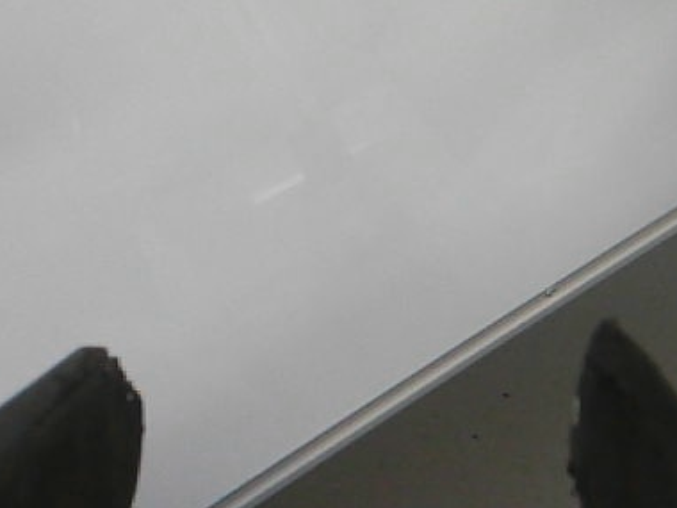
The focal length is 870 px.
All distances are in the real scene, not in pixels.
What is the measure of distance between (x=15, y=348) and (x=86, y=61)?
12.4 centimetres

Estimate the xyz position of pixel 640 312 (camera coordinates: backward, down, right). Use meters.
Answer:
(-1.178, 0.079, 0.407)

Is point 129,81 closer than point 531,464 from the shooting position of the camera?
Yes

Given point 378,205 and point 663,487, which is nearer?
point 663,487

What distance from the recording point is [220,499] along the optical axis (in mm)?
456

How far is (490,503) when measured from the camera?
1.104m

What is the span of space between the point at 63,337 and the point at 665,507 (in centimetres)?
31.4

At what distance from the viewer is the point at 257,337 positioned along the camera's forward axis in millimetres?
415

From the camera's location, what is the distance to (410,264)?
43.6 cm

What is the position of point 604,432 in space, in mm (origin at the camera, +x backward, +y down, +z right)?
(-106, 21, 32)

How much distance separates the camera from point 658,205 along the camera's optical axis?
0.496m

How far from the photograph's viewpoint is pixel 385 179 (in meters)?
0.402

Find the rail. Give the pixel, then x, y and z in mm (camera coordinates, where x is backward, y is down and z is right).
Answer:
(553,293), at (-491, 22, 121)

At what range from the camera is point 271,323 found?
0.414 m

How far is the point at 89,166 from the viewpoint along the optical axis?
337 mm

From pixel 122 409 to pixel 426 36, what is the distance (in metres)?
0.290

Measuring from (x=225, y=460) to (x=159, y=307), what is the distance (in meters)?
0.103

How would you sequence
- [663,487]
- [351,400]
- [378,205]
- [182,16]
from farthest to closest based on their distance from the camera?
[351,400], [378,205], [182,16], [663,487]
